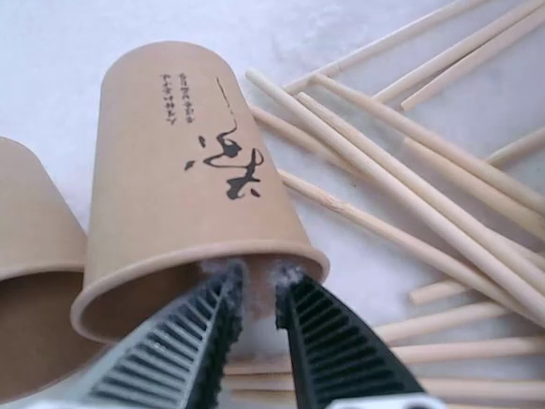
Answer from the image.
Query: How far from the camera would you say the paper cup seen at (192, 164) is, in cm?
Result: ~10.3 cm
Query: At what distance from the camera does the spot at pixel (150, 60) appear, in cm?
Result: ~12.5 cm
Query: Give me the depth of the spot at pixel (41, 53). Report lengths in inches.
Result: ~7.7 in
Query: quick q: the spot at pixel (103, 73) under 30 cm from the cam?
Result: Yes
